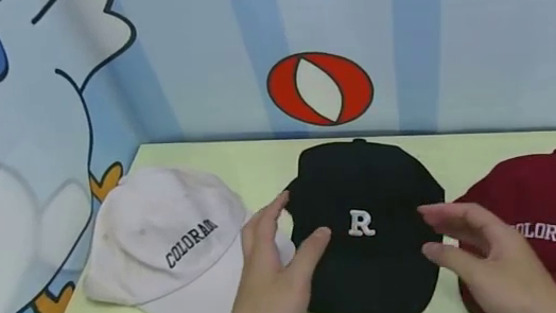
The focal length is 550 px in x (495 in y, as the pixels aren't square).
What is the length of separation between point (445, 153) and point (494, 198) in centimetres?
23.8

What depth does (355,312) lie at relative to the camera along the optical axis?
0.579 meters

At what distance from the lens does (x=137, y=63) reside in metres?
0.732

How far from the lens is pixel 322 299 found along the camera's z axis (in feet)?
1.924

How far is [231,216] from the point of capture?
66.6 cm

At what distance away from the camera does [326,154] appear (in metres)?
0.643

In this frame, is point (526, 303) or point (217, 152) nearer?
point (526, 303)

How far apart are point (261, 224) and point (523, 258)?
0.226 m

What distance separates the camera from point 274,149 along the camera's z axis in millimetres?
797

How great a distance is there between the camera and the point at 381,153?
0.624 m

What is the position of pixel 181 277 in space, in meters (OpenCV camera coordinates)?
(-0.106, 0.148, 0.626)

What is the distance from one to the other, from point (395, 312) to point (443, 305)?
51 millimetres

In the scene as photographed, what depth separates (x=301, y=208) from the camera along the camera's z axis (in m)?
0.646

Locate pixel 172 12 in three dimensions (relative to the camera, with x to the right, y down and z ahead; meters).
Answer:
(-0.124, -0.190, 0.661)

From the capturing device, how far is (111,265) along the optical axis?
2.099 ft

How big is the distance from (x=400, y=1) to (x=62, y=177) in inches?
17.11

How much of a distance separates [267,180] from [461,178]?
0.274 m

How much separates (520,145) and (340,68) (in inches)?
11.23

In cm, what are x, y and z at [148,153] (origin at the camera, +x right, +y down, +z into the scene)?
(-18.6, -0.5, 82.2)
